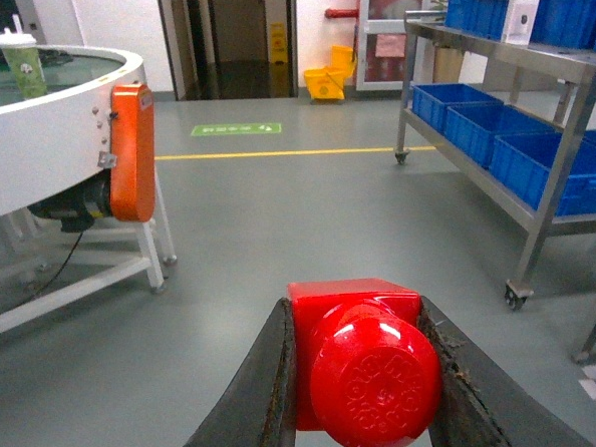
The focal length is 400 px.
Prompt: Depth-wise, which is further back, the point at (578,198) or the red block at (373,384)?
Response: That would be the point at (578,198).

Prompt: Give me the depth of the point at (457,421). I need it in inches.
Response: 2.7 inches.

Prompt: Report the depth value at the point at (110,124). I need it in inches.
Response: 50.2 inches, roughly.

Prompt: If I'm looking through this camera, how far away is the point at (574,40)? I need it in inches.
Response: Roughly 58.6 inches from the viewpoint.

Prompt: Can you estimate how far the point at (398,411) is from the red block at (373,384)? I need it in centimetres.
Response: Roughly 0.7 centimetres in a straight line.

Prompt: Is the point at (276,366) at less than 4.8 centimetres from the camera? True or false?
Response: False

